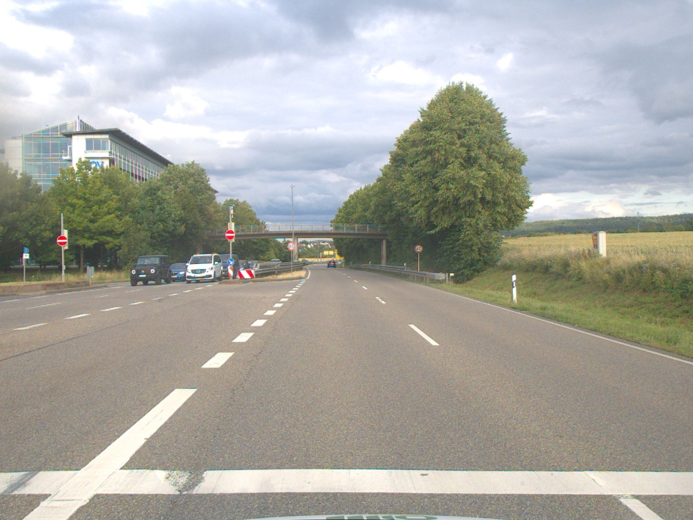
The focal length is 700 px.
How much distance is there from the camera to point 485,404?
24.7ft

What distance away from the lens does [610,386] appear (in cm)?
855

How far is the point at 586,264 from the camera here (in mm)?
29602

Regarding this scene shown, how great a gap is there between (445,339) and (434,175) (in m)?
35.4

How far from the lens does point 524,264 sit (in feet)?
128

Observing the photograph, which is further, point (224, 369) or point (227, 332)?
point (227, 332)

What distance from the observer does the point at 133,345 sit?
12427 mm

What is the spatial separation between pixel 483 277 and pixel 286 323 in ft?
99.7

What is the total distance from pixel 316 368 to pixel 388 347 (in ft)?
9.00

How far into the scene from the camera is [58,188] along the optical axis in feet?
248

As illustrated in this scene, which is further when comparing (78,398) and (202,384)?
(202,384)

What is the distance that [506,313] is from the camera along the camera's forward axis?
65.5 feet

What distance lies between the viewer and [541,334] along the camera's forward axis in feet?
47.9

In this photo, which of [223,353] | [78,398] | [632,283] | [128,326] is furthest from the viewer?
[632,283]

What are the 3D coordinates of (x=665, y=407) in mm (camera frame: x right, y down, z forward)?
(3398, 1490, 7465)

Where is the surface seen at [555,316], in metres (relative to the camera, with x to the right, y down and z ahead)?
(5.62, 1.45, 18.77)

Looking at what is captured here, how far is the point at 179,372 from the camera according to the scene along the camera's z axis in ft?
30.8

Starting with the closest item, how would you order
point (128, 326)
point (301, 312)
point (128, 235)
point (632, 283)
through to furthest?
point (128, 326)
point (301, 312)
point (632, 283)
point (128, 235)

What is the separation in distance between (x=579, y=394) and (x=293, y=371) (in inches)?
146

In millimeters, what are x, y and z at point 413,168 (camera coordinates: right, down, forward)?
(4589, -5921, 47632)

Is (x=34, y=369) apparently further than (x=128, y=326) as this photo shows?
No

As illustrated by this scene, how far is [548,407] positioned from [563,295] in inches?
894

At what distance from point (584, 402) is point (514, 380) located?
1.54 metres
